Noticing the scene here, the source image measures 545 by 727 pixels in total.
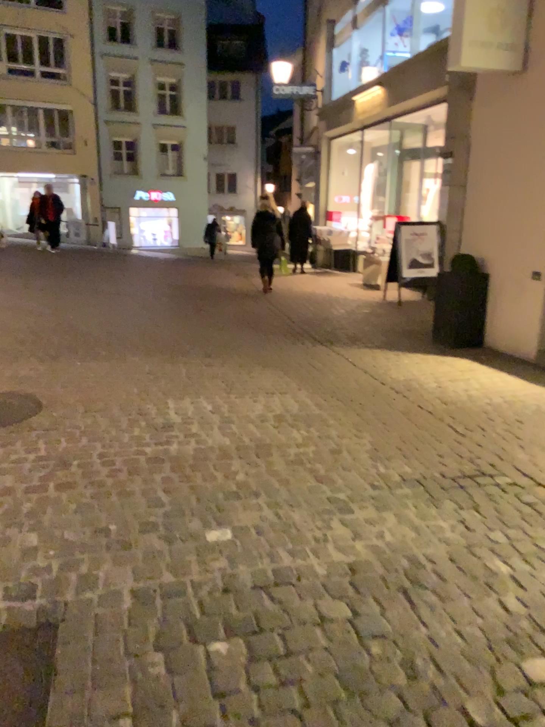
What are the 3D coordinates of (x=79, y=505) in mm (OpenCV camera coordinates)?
(-820, 641, 2557)

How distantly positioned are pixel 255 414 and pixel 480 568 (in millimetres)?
1838

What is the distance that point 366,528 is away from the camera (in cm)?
245

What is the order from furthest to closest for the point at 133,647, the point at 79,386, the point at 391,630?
1. the point at 79,386
2. the point at 391,630
3. the point at 133,647

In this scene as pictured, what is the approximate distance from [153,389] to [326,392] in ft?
4.00

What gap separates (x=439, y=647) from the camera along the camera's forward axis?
178 cm

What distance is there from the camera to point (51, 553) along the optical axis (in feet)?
7.22

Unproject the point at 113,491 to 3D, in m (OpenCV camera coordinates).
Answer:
(-0.71, 0.61, 2.70)

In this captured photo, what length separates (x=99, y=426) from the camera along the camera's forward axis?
346 centimetres

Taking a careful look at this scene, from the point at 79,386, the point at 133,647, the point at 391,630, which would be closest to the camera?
the point at 133,647

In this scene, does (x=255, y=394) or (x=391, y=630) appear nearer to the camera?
(x=391, y=630)

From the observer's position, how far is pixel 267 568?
2.14 metres

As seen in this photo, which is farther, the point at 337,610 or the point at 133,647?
the point at 337,610

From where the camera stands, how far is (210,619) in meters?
1.86

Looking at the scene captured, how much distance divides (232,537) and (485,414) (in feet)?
7.49

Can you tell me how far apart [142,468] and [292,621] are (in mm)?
1318

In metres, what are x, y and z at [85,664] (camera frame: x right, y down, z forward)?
(-0.52, 0.86, 1.66)

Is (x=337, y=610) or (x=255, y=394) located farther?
(x=255, y=394)

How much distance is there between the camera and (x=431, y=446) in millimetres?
3404

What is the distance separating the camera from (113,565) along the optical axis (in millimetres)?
2133

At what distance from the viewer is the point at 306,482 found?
2857 millimetres

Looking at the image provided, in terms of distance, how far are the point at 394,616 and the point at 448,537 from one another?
2.01 ft

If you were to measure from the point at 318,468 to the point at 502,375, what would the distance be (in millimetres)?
2508
